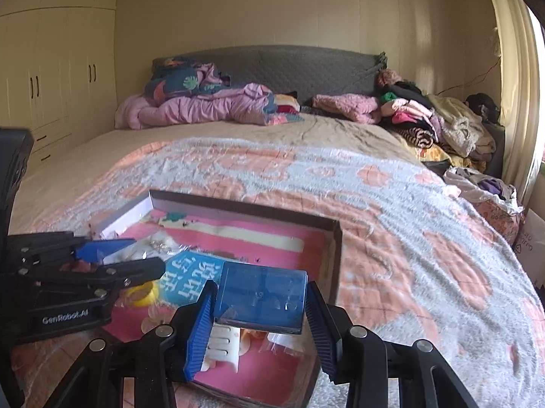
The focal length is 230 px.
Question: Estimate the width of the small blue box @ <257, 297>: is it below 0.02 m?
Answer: No

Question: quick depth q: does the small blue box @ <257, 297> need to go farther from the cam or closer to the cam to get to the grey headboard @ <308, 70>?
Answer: farther

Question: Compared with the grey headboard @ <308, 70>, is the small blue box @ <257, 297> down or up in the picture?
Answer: down

